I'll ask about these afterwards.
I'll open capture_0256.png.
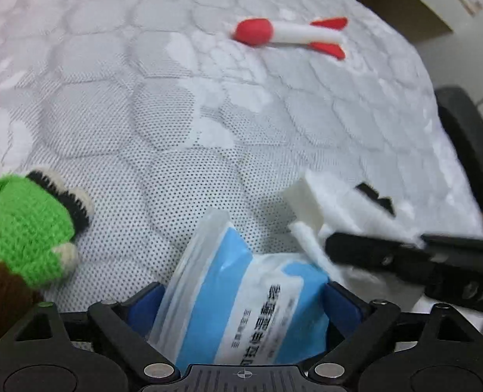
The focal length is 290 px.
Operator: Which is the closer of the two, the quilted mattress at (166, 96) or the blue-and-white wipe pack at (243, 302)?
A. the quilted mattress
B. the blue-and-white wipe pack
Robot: B
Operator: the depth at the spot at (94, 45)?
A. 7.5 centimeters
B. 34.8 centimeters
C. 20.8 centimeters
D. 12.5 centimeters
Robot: C
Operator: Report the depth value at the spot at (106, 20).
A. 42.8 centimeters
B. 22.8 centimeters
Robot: B
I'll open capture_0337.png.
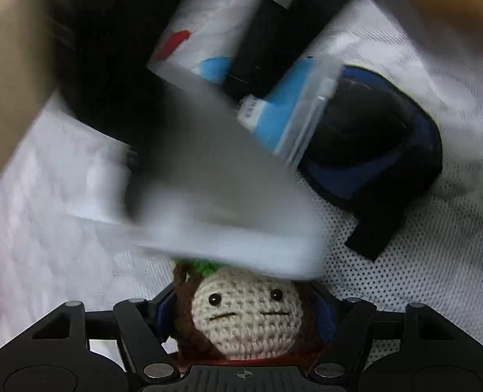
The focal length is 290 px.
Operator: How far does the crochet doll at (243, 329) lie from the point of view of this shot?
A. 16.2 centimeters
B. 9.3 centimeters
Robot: B
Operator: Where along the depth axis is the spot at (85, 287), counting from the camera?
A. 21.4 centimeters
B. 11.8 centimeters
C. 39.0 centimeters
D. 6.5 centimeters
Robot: A
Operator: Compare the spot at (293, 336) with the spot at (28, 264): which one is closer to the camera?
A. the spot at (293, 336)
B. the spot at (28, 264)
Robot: A
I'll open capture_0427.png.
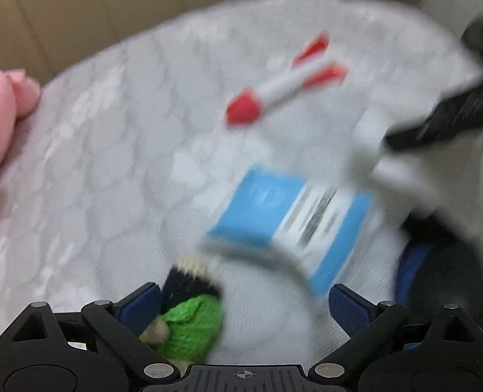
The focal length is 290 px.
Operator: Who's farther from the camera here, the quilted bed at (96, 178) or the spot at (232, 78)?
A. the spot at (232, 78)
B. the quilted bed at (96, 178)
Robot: A
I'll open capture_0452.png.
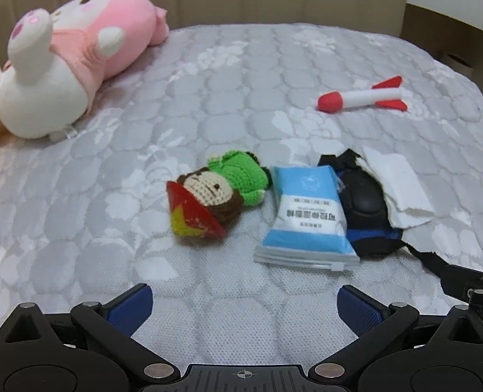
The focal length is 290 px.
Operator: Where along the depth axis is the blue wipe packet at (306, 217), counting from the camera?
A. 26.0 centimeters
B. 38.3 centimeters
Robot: A
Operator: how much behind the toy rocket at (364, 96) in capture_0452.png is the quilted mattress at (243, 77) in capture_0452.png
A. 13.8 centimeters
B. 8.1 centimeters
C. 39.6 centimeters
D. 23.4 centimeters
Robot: B
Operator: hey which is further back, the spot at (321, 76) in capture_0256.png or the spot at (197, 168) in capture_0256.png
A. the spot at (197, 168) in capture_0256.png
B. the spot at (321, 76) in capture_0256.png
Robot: B
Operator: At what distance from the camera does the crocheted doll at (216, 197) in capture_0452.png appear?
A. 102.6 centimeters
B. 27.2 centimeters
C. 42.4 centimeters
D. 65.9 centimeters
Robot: B
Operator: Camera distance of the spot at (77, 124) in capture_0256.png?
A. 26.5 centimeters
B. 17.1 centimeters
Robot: B
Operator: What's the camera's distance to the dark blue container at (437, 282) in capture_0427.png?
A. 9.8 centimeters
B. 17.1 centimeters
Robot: B
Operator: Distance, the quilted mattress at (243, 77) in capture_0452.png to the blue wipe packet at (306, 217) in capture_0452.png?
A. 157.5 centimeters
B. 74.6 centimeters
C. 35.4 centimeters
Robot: C
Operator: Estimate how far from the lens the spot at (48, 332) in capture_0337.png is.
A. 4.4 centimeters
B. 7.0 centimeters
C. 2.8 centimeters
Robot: B
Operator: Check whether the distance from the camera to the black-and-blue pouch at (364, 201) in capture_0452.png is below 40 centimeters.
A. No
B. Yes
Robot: B
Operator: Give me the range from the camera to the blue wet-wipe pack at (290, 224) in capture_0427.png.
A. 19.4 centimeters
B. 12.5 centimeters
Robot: A
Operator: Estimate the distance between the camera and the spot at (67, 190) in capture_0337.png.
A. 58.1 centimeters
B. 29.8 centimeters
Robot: B
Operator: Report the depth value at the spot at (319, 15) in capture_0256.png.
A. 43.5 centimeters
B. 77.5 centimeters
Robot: A
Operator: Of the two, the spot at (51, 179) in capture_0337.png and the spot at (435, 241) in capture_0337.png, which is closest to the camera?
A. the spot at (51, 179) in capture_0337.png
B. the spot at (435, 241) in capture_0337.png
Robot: B
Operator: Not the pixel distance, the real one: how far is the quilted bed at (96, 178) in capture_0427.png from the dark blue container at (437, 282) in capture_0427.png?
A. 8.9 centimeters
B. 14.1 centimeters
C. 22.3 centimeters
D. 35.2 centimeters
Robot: D
